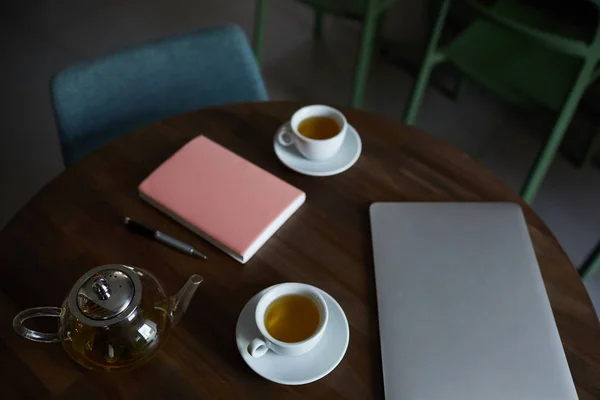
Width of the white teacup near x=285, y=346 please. 8.6 cm
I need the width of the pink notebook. 12.6 cm
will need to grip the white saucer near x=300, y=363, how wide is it 13.4 cm
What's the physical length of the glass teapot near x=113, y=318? 20.9 cm
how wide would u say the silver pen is 1.2 cm
